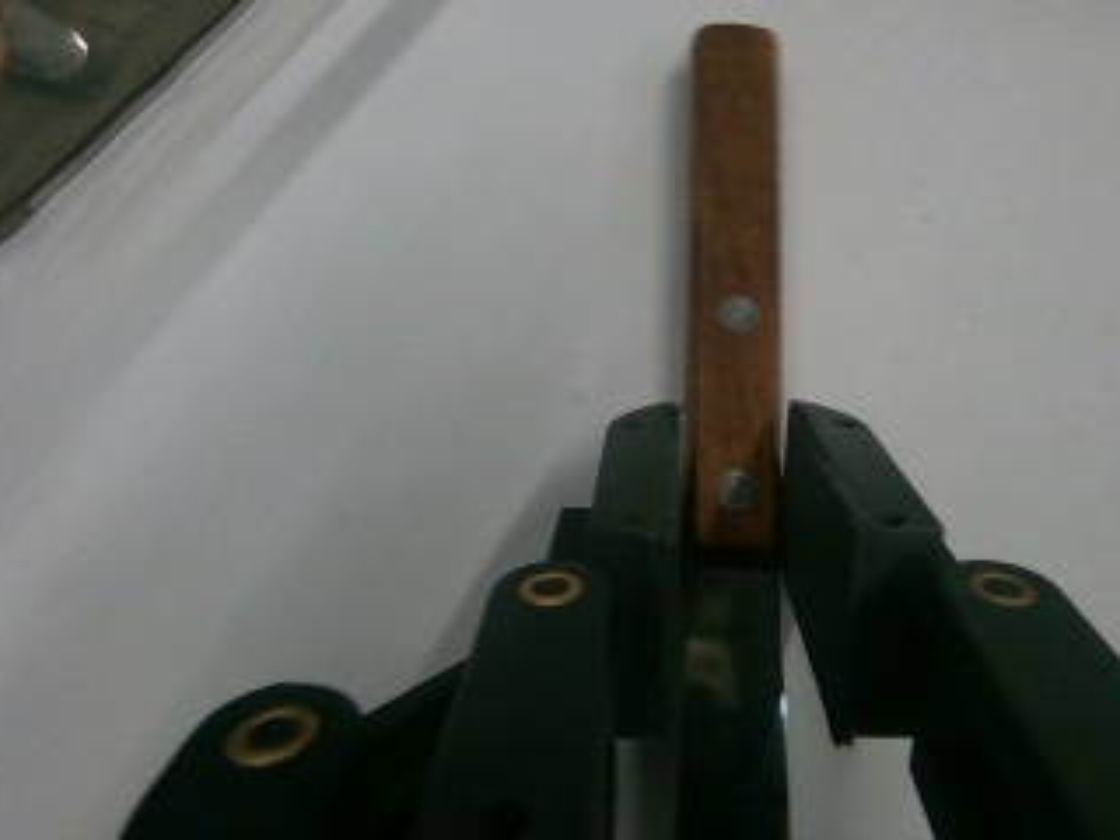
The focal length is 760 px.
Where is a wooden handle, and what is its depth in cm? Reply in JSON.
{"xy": [736, 148], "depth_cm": 11.3}
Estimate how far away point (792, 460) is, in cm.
8.9
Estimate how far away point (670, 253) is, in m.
0.131
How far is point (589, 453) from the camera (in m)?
0.116
